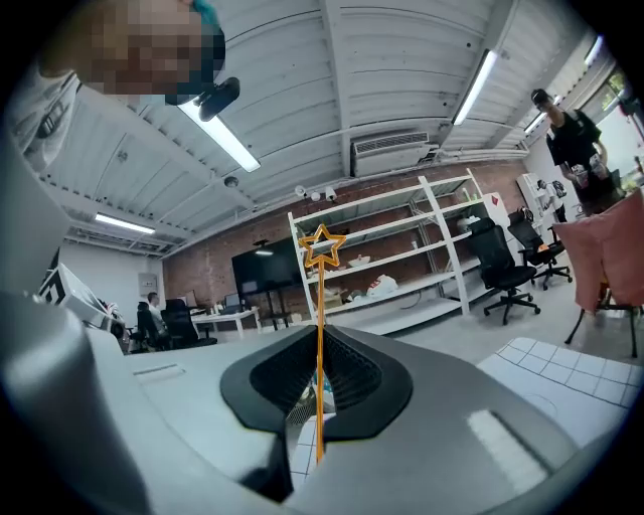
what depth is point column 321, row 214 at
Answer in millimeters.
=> 2017 millimeters.
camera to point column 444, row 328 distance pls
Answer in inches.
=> 56.5 inches.
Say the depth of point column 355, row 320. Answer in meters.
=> 2.270 meters.
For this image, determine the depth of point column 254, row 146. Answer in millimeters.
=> 1699 millimeters.
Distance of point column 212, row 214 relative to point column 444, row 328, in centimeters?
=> 451.7 centimeters.
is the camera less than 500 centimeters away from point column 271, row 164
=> Yes.
